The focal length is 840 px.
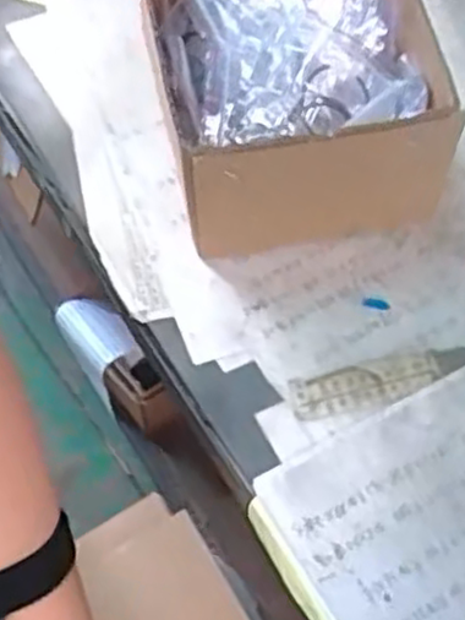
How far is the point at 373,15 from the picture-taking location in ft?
1.61

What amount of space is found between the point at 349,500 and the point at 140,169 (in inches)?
9.39

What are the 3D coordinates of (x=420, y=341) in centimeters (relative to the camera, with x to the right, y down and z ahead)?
(10.4, 1.7, 45.6)

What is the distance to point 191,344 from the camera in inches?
18.18

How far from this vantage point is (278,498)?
16.21 inches

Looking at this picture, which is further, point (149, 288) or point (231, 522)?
point (231, 522)

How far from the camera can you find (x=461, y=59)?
582 mm

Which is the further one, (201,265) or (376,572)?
(201,265)

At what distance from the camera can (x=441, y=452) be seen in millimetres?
422

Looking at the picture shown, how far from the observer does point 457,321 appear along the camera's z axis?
0.46m

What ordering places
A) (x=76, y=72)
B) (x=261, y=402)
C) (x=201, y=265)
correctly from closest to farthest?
(x=261, y=402)
(x=201, y=265)
(x=76, y=72)

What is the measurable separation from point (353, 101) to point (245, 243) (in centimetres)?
10.3

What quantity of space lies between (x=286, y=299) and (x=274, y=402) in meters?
0.06

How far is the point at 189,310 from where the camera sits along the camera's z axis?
0.47 meters

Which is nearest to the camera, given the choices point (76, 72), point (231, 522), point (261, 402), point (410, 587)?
point (410, 587)

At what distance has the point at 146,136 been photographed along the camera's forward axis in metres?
0.54

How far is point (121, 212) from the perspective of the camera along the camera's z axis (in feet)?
1.66

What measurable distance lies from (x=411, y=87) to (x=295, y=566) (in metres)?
0.26

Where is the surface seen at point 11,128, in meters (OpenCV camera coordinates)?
(-0.136, -0.112, 0.546)

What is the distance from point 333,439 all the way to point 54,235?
1.778ft

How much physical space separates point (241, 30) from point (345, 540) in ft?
0.94

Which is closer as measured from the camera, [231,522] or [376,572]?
[376,572]

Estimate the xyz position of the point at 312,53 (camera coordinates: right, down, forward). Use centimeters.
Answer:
(4.5, -14.1, 47.5)
